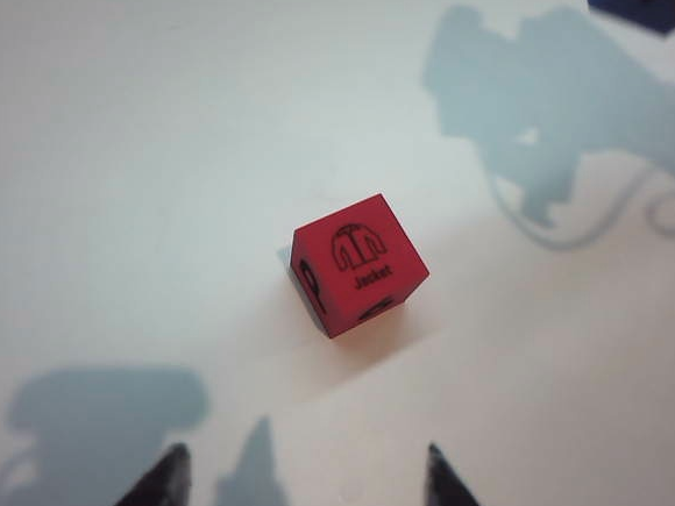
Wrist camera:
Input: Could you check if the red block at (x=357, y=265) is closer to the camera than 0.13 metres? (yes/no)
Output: no
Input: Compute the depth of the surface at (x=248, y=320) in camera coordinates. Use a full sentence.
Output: Looking through the camera, the surface at (x=248, y=320) is about 0.296 metres away.
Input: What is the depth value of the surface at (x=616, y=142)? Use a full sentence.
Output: The scene depth at the surface at (x=616, y=142) is 0.377 metres.
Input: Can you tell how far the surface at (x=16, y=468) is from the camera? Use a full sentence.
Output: The photo places the surface at (x=16, y=468) at a depth of 0.257 metres.
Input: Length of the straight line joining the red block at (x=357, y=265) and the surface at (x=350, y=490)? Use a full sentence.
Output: The straight-line distance between the red block at (x=357, y=265) and the surface at (x=350, y=490) is 0.116 metres.
